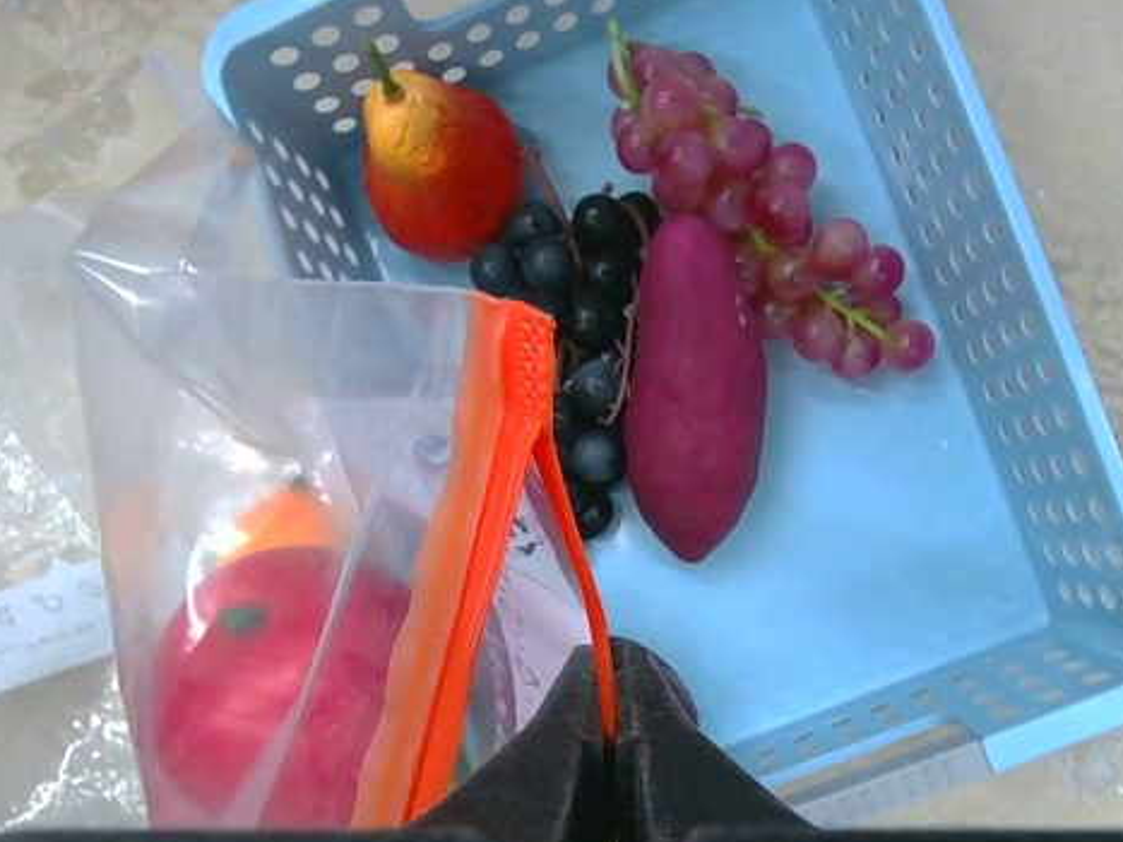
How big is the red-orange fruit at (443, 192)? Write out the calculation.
Physical span ~ 6.0 cm
Edge pixels: (443, 80), (443, 261)
Span in pixels = 261 - 80 = 181 px
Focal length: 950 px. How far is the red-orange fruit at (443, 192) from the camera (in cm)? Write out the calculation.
Depth = focal length * physical span / span in pixels = 950 * 6.0 / 181 = 31.5 cm
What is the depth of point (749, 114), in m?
0.343
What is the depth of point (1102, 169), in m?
0.342
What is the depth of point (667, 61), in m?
0.311
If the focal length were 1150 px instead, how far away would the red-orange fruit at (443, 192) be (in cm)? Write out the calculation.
Depth = focal length * physical span / span in pixels = 1150 * 6.0 / 181 = 38.1 cm
